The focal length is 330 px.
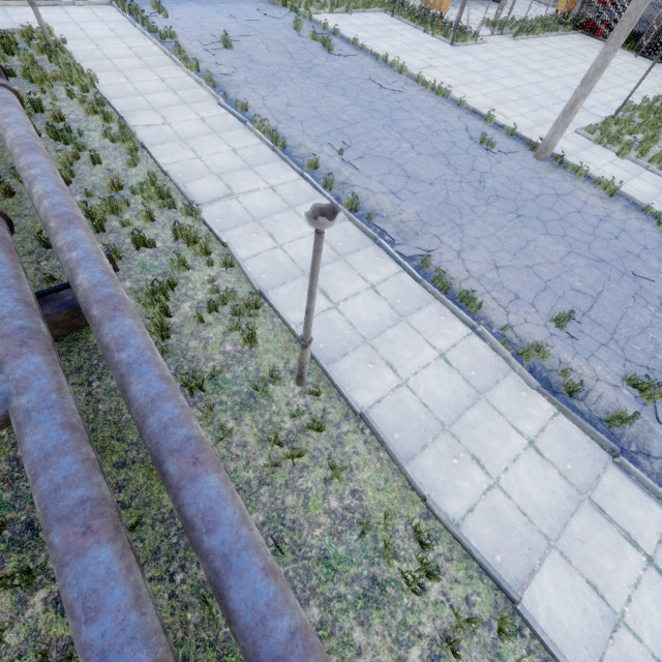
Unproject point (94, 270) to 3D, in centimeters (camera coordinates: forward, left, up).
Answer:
(470, 335, 86)

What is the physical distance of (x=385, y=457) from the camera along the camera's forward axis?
5.00m

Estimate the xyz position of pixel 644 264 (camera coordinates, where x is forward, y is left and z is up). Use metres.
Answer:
(8.71, -8.26, 1.76)

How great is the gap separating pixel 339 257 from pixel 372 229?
1.39 metres

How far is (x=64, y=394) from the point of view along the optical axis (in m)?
3.80

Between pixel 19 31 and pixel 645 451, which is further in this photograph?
pixel 19 31

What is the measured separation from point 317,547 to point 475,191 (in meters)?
9.87

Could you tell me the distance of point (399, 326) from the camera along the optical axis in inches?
256

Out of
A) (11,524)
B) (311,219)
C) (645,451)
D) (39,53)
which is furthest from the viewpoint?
(39,53)

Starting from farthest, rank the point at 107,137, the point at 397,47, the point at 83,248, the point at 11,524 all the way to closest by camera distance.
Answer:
the point at 397,47 → the point at 107,137 → the point at 83,248 → the point at 11,524

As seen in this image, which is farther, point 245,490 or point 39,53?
point 39,53

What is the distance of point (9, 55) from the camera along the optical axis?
10789 mm

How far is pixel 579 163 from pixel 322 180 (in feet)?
31.7

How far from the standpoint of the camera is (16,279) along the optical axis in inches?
179

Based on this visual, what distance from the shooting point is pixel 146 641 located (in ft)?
8.87

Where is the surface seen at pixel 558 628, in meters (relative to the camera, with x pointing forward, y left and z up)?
(4.04, -2.77, -3.63)

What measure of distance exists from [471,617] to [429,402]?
2.77 meters

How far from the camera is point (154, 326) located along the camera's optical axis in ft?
18.0

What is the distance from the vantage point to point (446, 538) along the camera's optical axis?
4492 millimetres

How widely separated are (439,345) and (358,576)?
3.95 m

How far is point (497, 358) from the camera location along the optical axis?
635 cm

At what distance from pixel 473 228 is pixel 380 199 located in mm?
2566

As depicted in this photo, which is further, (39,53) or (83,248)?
(39,53)
